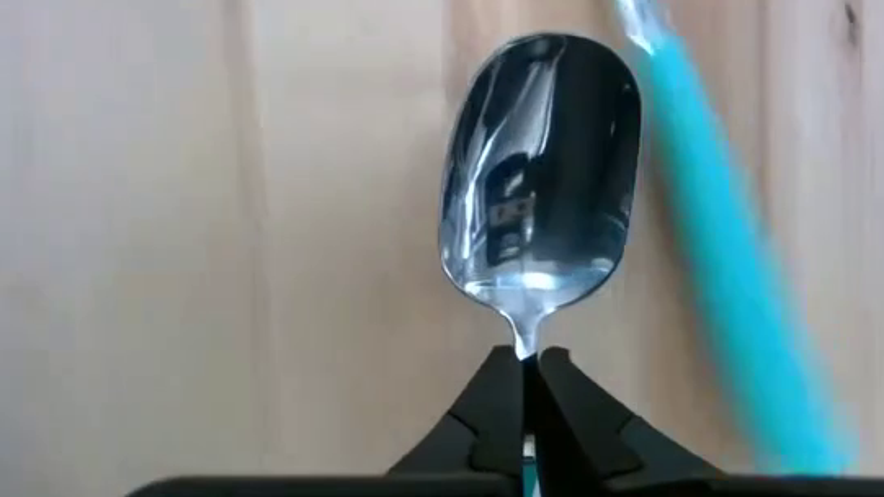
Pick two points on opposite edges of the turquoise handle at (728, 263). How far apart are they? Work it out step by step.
Actual size ≈ 2.0 cm
Endpoints: (691, 278), (765, 250)
Apparent size = √((765 - 691)² + (278 - 250)²) = 79 px
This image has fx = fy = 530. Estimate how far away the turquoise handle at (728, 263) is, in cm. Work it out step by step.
Depth = focal length · actual size / apparent size = 530 · 2.0 / 79 = 13.4 cm
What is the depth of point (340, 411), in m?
0.12
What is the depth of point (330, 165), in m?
0.11
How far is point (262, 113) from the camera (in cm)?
11.2
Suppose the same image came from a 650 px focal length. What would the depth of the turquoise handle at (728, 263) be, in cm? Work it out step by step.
Depth = focal length · actual size / apparent size = 650 · 2.0 / 79 = 16.5 cm
